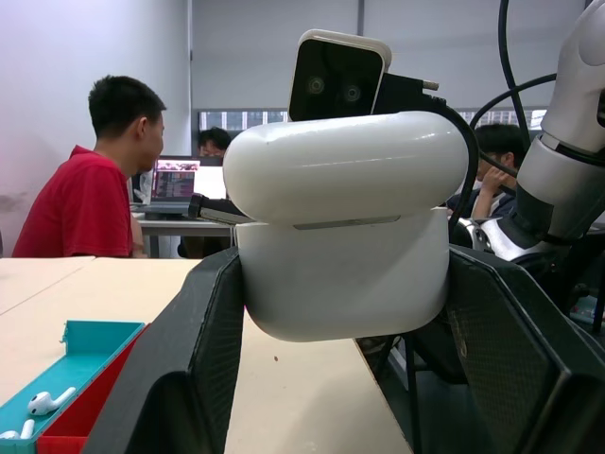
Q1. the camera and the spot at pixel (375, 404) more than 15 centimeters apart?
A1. yep

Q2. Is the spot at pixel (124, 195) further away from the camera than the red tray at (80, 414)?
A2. yep

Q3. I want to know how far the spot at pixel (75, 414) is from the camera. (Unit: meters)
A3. 0.231 meters.

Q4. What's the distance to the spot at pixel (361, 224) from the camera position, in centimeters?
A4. About 8.6 centimeters from the camera.

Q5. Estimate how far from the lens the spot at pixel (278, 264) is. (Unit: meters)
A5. 0.086 meters, roughly.

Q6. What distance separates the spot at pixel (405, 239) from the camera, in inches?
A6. 3.4 inches from the camera.

